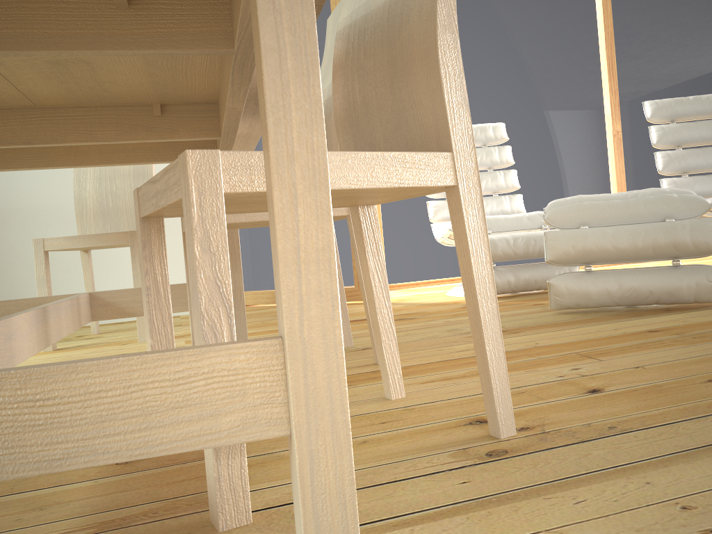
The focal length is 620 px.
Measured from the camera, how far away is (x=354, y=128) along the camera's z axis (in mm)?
1145

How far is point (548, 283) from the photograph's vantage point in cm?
220

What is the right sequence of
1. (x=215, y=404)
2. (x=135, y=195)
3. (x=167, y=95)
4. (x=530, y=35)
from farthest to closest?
(x=530, y=35) → (x=167, y=95) → (x=135, y=195) → (x=215, y=404)

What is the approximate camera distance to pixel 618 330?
178cm

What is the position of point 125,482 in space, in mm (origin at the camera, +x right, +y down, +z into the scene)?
(-333, 338, 891)

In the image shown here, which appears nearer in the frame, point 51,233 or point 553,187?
point 51,233

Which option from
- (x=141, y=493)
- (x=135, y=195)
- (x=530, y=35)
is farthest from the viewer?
(x=530, y=35)

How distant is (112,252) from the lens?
3.31 meters

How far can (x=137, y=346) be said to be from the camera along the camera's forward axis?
230 centimetres

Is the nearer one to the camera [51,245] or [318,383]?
[318,383]

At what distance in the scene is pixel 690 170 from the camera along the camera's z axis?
327 centimetres

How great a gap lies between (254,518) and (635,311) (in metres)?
1.75

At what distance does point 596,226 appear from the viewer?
2.25 meters

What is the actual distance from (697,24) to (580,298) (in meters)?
3.62

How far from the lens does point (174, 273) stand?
3.40 metres

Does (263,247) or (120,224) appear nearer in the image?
(120,224)

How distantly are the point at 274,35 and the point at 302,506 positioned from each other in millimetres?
429

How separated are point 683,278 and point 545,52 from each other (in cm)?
268

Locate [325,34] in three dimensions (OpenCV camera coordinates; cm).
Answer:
(-16, -112, 322)

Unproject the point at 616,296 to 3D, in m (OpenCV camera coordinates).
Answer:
(0.90, 0.17, 2.12)

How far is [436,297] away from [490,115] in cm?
157

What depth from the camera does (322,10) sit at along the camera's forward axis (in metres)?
3.22

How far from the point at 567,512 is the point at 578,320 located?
1.43 metres
